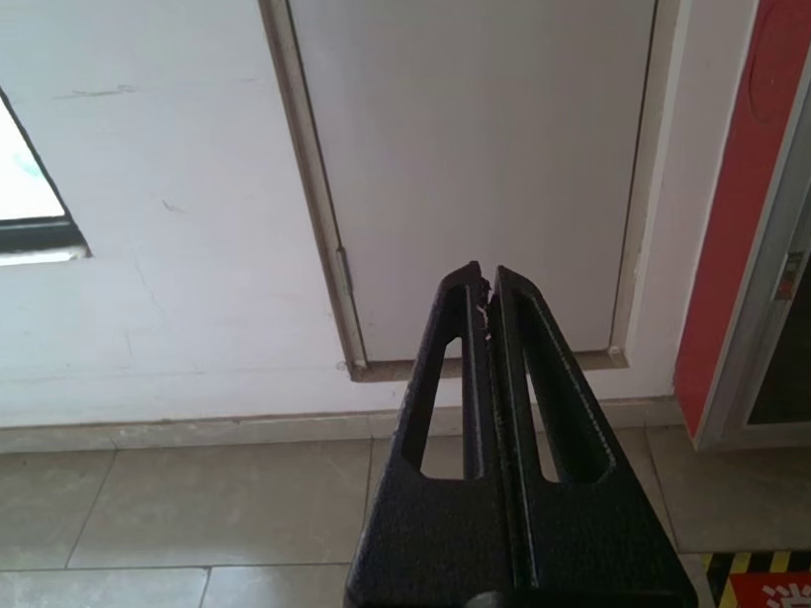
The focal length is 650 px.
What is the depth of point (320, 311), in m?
1.22
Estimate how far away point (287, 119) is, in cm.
95.6
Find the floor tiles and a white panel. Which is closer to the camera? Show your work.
Floor tiles: pixel (99, 517), depth ≈ 137.7 cm
White panel: pixel (478, 149), depth ≈ 101.8 cm
Compare the depths: 101.8 < 137.7
Closer to the camera: white panel
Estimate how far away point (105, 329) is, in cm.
125.8
